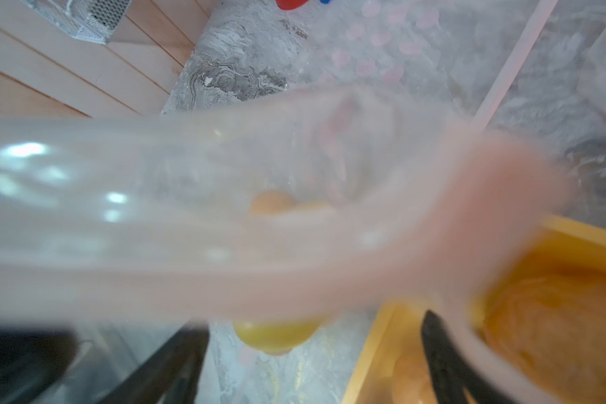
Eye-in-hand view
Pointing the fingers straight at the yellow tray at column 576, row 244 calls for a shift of 145 millimetres right and 5 millimetres up.
